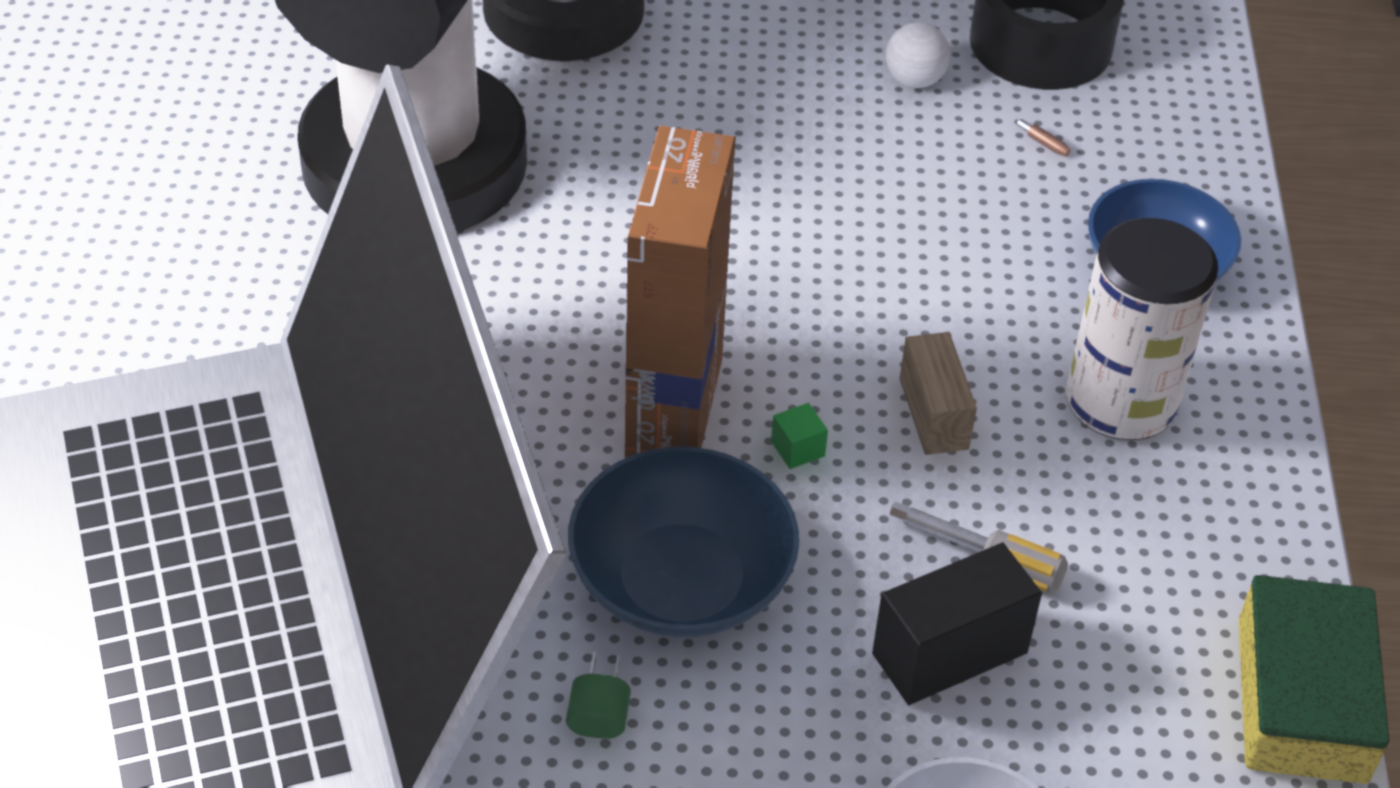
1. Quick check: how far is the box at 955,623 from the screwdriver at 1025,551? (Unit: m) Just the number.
0.09
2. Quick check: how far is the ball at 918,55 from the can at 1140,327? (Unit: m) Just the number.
0.32
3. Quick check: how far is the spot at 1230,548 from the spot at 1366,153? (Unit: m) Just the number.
1.45
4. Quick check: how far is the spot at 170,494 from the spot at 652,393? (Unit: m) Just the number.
0.27
